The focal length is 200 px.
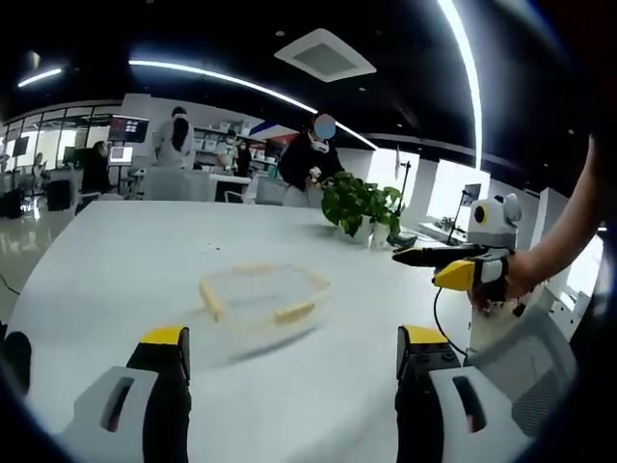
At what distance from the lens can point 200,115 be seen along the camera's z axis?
14.026 feet

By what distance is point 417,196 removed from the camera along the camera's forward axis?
16.637 ft

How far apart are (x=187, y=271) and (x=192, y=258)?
0.195ft

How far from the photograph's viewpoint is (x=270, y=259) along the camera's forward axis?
0.52m

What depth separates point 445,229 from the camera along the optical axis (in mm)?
3625

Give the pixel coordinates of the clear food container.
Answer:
[261, 302]

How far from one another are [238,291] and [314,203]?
4.466ft

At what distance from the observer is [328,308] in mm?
366

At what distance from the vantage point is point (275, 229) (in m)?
0.80

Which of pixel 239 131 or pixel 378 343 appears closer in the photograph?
pixel 378 343

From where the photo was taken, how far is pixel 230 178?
300.8 centimetres

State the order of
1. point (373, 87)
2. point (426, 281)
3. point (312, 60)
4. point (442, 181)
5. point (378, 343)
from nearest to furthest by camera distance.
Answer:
1. point (378, 343)
2. point (426, 281)
3. point (312, 60)
4. point (373, 87)
5. point (442, 181)

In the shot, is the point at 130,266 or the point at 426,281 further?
the point at 426,281

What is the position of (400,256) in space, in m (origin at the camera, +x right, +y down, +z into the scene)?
(0.151, 0.035, 0.285)

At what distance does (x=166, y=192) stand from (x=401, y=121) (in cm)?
485.6

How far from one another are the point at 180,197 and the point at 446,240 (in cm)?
356.5

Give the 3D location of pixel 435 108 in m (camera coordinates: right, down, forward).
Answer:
(2.543, -2.372, 2.719)

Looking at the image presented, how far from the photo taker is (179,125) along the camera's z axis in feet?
5.96
